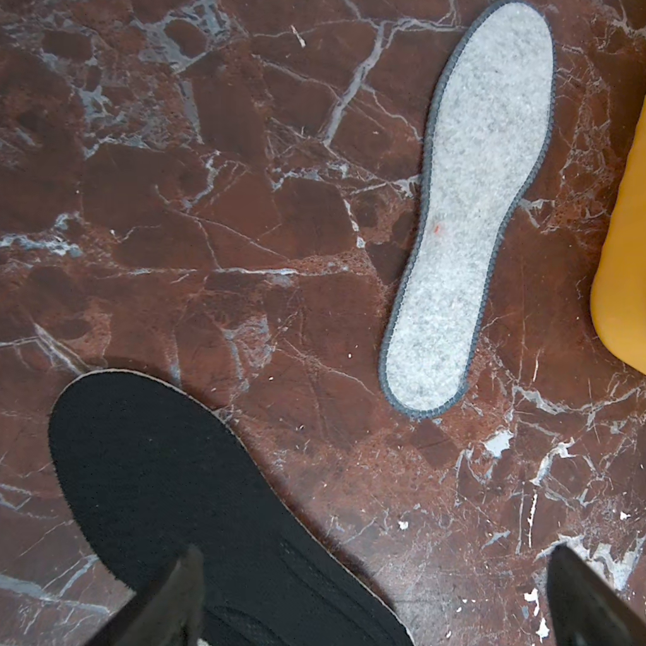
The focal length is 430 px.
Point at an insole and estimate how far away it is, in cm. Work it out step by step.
Location: (491, 105)
Opposite edges: (430, 415), (514, 0)
Apparent size = √((514 − 430)² + (415 − 0)²) = 423 px
True size ≈ 25.7 cm
Depth = focal length × true size ÷ apparent size = 430 × 25.7 ÷ 423 = 26.1 cm
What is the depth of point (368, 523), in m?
0.25
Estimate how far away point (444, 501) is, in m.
0.26
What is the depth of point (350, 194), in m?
0.25
